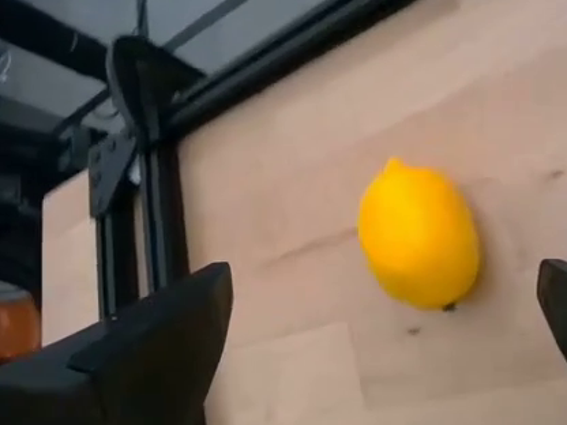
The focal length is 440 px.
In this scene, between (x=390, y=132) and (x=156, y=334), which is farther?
(x=390, y=132)

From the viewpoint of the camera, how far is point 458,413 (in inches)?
7.62

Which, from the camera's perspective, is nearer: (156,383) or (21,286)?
(156,383)

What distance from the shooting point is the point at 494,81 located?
20.9 centimetres

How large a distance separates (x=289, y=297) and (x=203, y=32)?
1.732 metres

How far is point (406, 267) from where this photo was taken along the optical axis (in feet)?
0.579

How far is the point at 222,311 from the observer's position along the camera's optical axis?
0.338 ft

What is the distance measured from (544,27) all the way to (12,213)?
6.025ft

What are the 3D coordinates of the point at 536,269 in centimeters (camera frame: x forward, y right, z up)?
(18.3, 11.2, -2.5)

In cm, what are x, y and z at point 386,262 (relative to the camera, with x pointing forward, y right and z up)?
(18.2, 4.4, -2.1)

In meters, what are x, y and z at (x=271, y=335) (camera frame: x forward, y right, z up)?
(0.265, -0.006, -0.073)

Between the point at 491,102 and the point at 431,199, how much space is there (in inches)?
2.84

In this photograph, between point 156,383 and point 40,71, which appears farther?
point 40,71

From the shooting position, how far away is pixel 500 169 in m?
0.200

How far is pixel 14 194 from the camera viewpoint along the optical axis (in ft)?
5.610

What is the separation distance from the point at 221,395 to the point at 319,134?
0.173m

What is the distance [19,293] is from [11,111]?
69.6cm

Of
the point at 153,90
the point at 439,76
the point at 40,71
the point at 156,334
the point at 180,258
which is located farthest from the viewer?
the point at 40,71

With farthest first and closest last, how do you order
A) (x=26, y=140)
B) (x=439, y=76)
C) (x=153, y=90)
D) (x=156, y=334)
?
(x=26, y=140) → (x=153, y=90) → (x=439, y=76) → (x=156, y=334)

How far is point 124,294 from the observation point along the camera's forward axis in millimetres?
333

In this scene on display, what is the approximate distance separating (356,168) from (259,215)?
73 mm

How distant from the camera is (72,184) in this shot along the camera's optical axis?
17.04 inches

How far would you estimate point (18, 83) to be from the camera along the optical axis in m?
2.609
